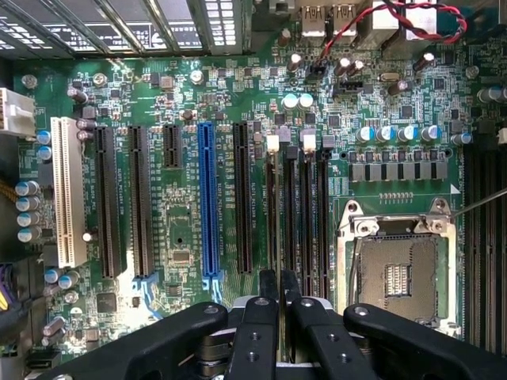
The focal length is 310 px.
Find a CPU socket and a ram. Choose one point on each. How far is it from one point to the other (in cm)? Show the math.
CPU socket: at (397, 273), depth ~ 19.7 cm
Ram: at (274, 213), depth ~ 19.3 cm
Offset across the image ~ 8.7 cm
Depth offset = 19.7 - 19.3 = 0.4 cm
Distance = sqrt(offset across the image**2 + depth offset**2) = sqrt(8.7**2 + 0.4**2) = 8.7 cm
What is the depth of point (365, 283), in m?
0.197
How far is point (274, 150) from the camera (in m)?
0.178
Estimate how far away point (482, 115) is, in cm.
19.6
